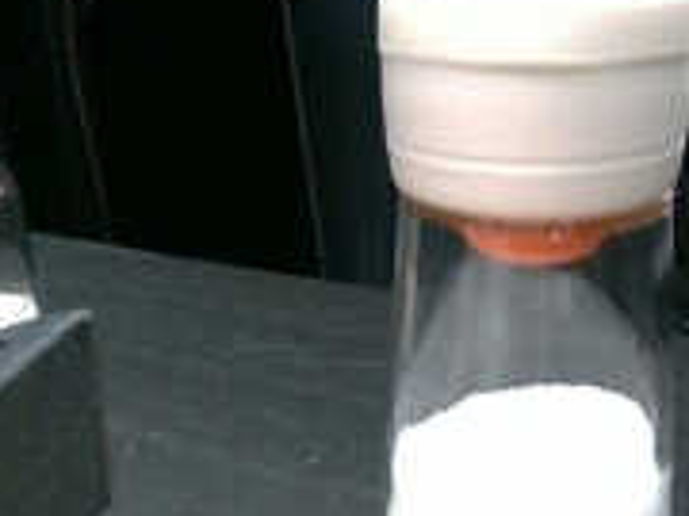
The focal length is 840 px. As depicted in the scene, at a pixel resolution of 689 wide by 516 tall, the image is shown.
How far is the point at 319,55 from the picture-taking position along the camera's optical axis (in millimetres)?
1818

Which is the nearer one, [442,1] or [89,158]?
[442,1]

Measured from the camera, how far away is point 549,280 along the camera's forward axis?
141 millimetres

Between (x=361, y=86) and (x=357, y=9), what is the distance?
0.157 meters

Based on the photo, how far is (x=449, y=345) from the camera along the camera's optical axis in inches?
5.97

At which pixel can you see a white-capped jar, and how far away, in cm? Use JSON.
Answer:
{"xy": [530, 319], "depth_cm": 14.3}

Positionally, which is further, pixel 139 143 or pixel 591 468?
pixel 139 143

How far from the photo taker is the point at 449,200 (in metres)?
0.139

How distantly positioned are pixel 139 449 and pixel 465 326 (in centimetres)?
13.8

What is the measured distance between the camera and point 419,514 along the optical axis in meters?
0.167

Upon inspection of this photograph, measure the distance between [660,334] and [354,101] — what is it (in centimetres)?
170.4

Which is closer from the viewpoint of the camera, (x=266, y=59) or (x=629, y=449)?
(x=629, y=449)

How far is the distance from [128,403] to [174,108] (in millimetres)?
1224

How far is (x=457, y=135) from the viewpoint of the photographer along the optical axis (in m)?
0.133

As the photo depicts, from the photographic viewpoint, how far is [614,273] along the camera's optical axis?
0.141m

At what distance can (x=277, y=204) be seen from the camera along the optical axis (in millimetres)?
1459

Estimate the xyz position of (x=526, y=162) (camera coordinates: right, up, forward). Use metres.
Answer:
(0.029, 0.015, 0.131)

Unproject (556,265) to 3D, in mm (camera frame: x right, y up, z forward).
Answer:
(36, -1, 139)
